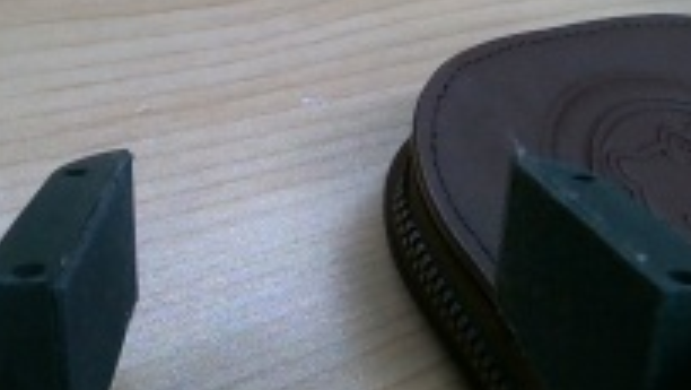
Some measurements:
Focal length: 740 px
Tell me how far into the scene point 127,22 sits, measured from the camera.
16.2 centimetres.

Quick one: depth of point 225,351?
12.5 centimetres.

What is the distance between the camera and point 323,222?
14.7 centimetres.

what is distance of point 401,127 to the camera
16.9 centimetres.

